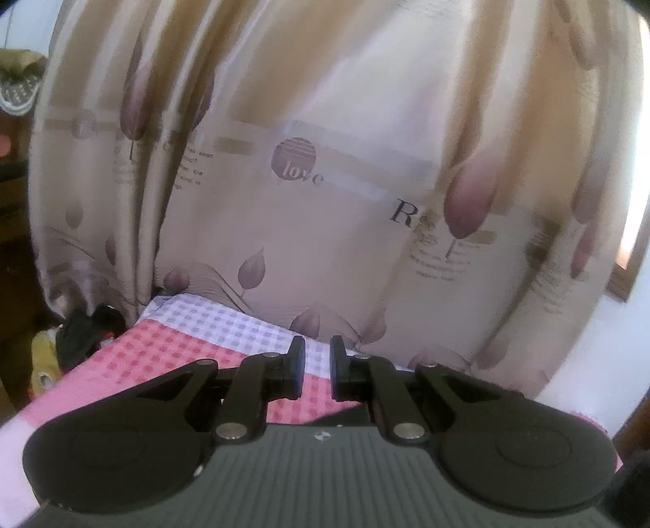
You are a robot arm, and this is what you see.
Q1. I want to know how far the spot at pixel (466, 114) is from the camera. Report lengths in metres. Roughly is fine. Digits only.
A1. 0.34

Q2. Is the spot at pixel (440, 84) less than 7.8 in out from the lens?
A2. No.

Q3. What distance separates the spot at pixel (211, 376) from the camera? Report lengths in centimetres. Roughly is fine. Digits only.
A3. 9

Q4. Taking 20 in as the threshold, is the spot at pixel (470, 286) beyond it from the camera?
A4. No.

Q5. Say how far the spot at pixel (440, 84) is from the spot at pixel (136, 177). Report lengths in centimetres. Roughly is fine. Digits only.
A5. 50

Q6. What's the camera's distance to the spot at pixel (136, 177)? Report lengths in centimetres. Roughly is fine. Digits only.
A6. 42

